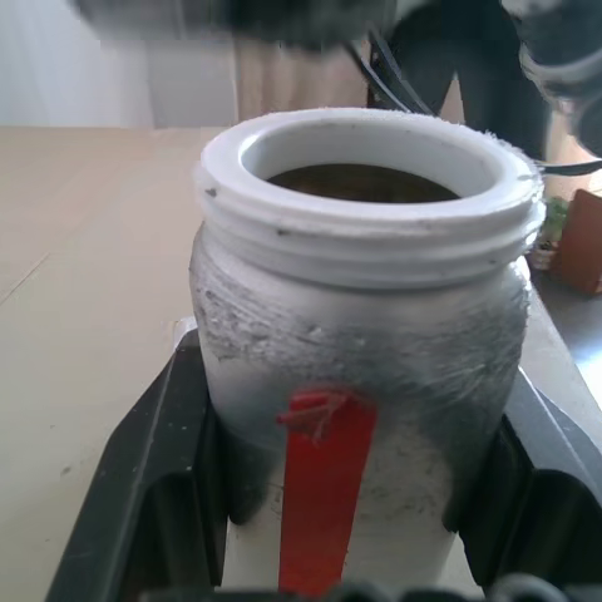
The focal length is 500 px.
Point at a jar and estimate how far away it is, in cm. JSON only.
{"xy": [363, 322], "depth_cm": 5.3}
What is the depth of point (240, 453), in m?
0.065
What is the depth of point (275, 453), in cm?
6.1
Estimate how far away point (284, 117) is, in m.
0.067
